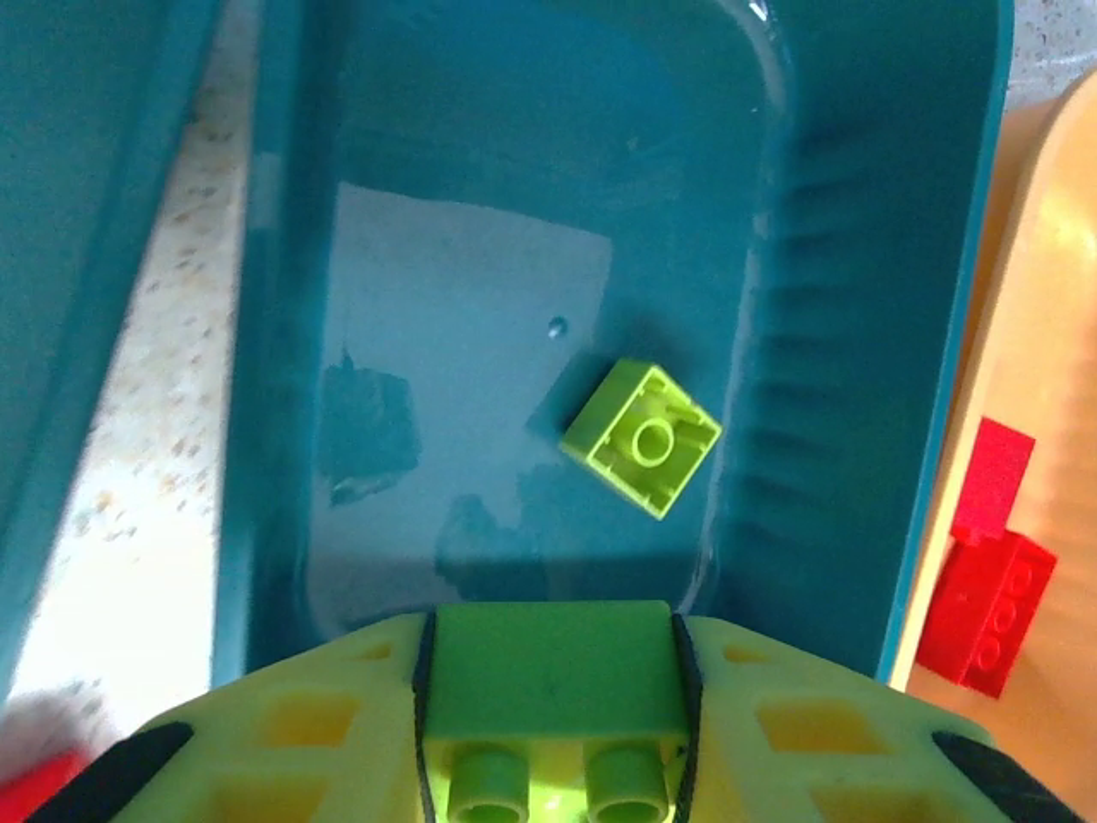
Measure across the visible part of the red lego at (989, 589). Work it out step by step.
Real size ~ 6.2 cm
Endpoints: (953, 681), (1012, 533)
Apparent size = sqrt((1012 - 953)**2 + (681 - 533)**2) = 159 px
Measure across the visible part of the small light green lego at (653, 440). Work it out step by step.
Real size ~ 3.6 cm
Endpoints: (593, 396), (694, 470)
Apparent size = sqrt((694 - 593)**2 + (470 - 396)**2) = 125 px
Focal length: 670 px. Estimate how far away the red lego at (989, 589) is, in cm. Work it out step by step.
Distance = focal length * real size / apparent size = 670 * 6.2 / 159 = 26.1 cm
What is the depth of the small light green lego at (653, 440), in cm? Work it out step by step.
Distance = focal length * real size / apparent size = 670 * 3.6 / 125 = 19.3 cm
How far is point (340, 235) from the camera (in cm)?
16.6
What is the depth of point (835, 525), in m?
0.184
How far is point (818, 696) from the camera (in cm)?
6.8
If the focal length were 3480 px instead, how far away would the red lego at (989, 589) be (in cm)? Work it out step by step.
Distance = focal length * real size / apparent size = 3480 * 6.2 / 159 = 135.7 cm
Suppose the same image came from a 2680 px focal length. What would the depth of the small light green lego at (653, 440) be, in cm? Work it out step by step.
Distance = focal length * real size / apparent size = 2680 * 3.6 / 125 = 77.2 cm
